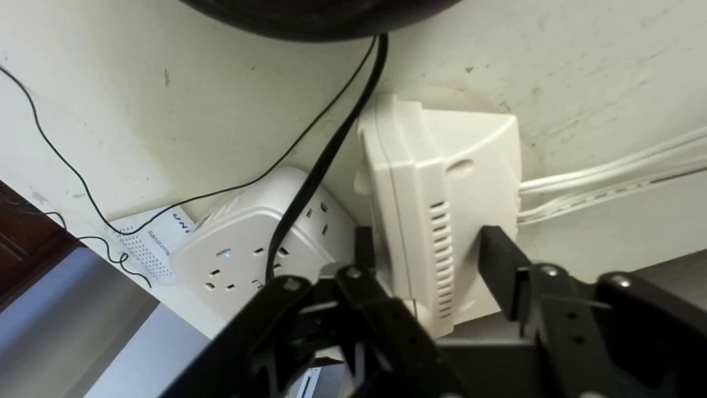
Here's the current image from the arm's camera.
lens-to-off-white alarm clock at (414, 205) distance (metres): 0.14
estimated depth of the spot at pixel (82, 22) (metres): 0.20
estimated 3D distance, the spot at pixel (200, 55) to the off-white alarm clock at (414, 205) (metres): 0.13
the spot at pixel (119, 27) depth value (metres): 0.20
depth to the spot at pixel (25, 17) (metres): 0.21
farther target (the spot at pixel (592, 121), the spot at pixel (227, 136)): spot at pixel (227, 136)
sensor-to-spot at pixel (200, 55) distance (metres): 0.20
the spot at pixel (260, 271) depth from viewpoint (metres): 0.22
